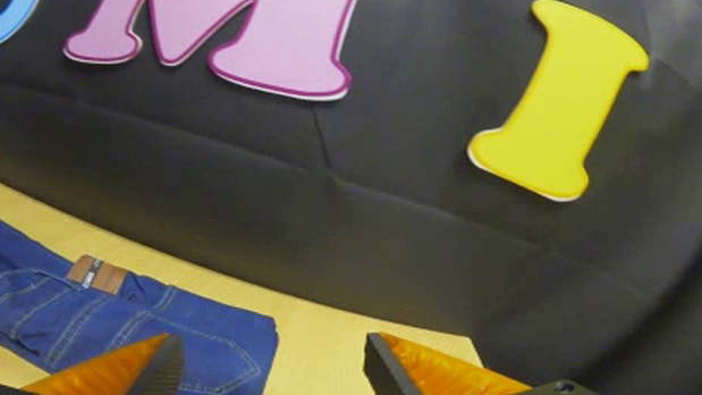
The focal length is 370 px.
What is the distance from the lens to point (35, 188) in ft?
1.460

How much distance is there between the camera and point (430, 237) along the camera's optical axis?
458 millimetres

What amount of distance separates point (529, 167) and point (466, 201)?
0.093 m

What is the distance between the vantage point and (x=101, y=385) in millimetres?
76

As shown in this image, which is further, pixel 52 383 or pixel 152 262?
pixel 152 262

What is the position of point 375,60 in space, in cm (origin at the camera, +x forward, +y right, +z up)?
(37.9, 3.4, 17.2)

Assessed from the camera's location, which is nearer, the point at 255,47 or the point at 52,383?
the point at 52,383

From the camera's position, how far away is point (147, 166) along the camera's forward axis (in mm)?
421

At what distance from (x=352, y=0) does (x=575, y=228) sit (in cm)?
43.1

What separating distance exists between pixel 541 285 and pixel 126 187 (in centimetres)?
62.8

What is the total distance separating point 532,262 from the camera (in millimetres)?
464

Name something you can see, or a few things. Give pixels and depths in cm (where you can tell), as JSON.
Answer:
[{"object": "black cloth wall", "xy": [340, 160], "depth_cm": 41.8}, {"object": "jeans", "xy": [44, 299]}]

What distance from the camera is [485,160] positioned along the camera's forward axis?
1.341 ft

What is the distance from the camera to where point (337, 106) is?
0.395m

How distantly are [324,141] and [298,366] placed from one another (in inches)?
11.77

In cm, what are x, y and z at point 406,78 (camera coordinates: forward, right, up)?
(38.5, 6.7, 14.9)

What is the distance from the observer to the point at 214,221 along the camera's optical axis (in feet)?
1.491
